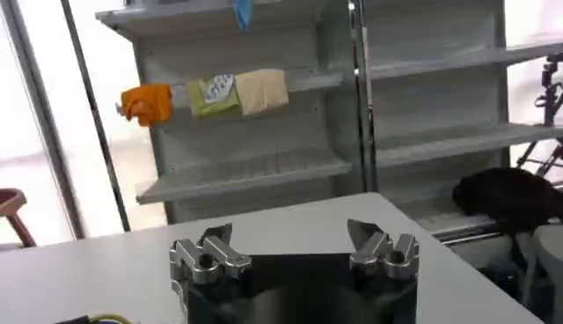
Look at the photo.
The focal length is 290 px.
How far is point (537, 207) from where the picture was taken? Report lengths in metres. Leave out the unit. -> 1.11
Which is farther from the spot the photo was taken from, point (278, 148) or point (472, 234)? -> point (278, 148)
what depth is point (154, 94) at
Report lengths in metres. Leave out the unit. -> 1.12
